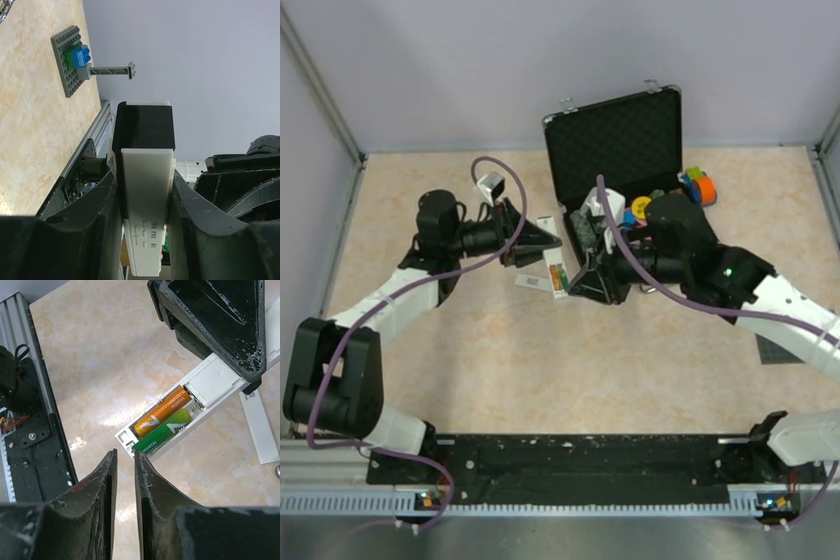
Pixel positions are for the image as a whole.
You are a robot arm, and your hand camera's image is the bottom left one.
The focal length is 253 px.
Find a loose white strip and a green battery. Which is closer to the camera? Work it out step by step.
Loose white strip: at (258, 426), depth: about 38.0 cm
Green battery: at (165, 432), depth: about 16.5 cm
Depths: 16.5 < 38.0
Closer: green battery
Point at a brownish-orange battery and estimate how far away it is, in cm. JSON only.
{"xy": [161, 413], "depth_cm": 16.7}
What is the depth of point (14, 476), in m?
0.471
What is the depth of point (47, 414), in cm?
49.6
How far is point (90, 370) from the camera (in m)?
0.502
